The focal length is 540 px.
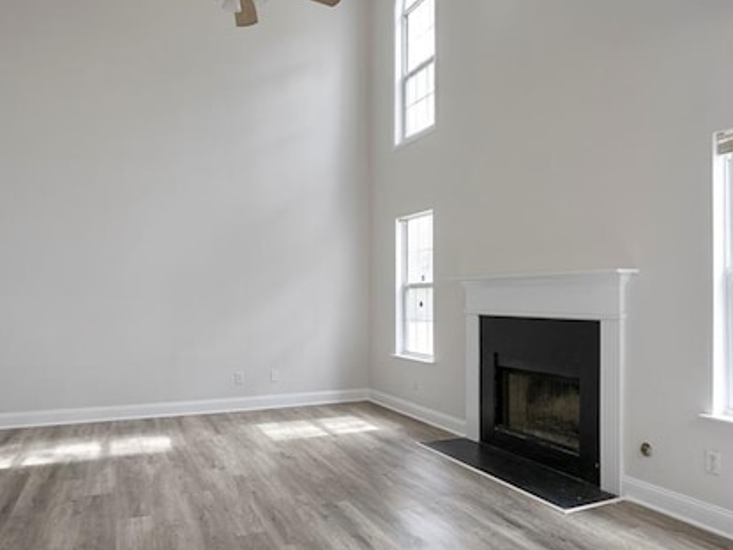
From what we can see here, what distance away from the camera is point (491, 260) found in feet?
14.5

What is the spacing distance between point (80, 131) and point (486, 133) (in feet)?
12.7

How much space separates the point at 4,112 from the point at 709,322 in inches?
232

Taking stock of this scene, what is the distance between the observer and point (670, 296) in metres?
3.00

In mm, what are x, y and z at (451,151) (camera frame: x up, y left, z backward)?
(1111, -766, -4989)

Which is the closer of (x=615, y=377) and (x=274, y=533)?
(x=274, y=533)

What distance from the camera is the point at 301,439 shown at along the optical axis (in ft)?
14.8

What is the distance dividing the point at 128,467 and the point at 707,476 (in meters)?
3.61

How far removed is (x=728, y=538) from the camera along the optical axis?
2610 millimetres

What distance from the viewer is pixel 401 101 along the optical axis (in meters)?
6.02

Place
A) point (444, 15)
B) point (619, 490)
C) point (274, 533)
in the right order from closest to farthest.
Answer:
point (274, 533), point (619, 490), point (444, 15)

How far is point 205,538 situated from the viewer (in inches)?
103

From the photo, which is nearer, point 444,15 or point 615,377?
point 615,377

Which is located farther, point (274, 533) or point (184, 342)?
point (184, 342)

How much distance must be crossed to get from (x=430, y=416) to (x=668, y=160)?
305 cm

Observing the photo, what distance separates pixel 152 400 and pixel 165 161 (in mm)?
2450

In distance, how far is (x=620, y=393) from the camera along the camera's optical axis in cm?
324

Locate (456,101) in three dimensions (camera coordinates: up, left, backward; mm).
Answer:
(1532, -799, -4927)

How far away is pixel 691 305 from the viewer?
9.50 feet

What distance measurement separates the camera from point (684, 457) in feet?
9.46

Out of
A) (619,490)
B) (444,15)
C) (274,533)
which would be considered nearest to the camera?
(274,533)

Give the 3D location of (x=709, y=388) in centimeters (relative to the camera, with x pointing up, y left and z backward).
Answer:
(-59, -176, -280)

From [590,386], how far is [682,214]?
46.1 inches
